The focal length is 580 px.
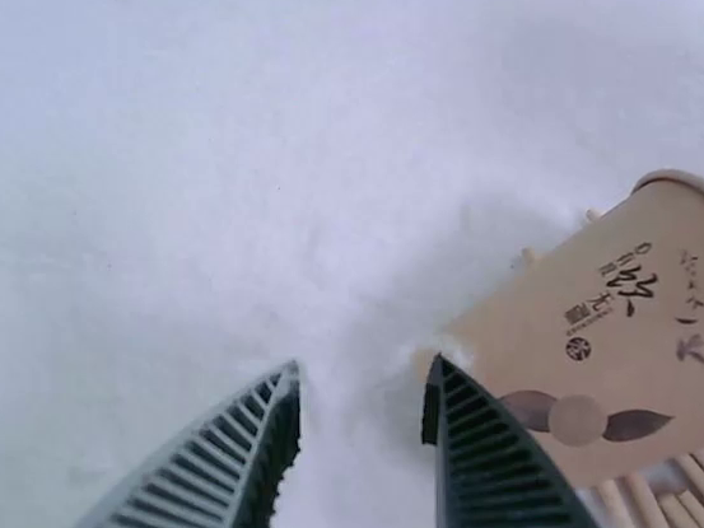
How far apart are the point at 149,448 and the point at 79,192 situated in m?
0.09

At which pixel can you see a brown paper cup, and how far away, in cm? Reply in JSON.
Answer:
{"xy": [610, 349], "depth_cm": 12.2}

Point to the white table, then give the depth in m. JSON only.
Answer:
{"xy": [242, 158], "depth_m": 0.207}

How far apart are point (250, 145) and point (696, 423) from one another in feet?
0.52

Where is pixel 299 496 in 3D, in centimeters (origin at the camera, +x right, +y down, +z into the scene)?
(-1.6, 6.9, 17.2)

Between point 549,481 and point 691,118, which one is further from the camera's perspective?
point 691,118

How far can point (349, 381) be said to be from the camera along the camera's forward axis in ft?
0.60

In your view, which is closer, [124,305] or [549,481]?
[549,481]

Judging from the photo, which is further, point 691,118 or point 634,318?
point 691,118

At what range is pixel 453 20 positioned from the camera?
22.5 cm

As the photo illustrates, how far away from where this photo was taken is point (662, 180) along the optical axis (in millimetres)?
140

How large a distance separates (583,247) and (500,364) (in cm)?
3.4

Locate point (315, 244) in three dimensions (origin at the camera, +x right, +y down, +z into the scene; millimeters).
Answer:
(-13, -7, 197)

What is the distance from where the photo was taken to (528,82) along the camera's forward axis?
0.711 feet

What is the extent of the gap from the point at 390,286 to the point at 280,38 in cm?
10.8

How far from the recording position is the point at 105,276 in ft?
0.64

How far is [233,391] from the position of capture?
0.18 meters

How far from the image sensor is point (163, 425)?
178mm

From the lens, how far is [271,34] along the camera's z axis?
0.735 feet
